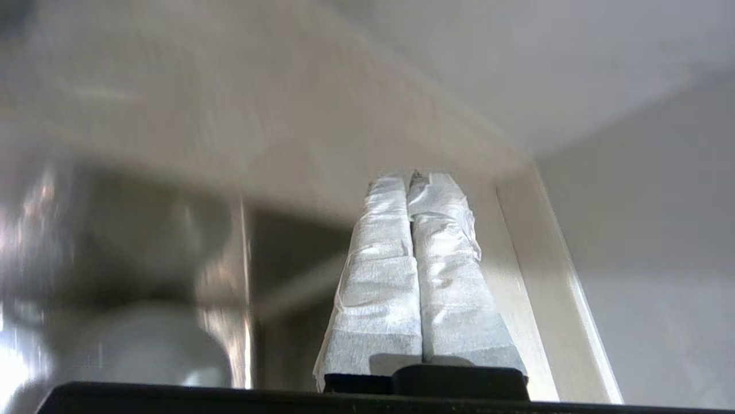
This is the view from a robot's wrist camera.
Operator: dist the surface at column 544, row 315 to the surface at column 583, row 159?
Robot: approx. 17.6 centimeters
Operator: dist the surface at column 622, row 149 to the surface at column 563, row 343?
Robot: approx. 21.3 centimeters
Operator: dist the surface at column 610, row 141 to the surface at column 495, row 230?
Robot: approx. 15.2 centimeters
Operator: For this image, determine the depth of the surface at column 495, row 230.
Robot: approx. 43.3 centimeters
